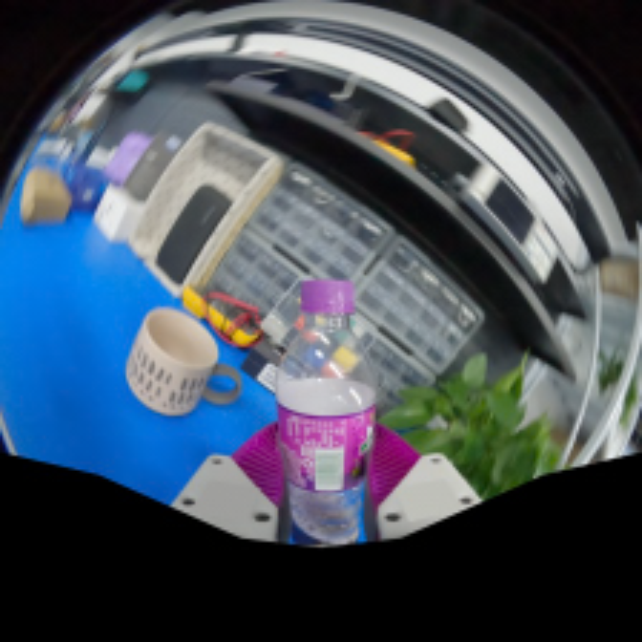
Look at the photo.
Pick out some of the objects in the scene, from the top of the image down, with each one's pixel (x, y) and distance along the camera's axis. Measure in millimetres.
1. clear plastic organizer box: [331, 233]; 500 mm
2. clear plastic organizer box: [256, 273]; 534 mm
3. clear plastic organizer box: [408, 296]; 506 mm
4. beige mug: [173, 356]; 288 mm

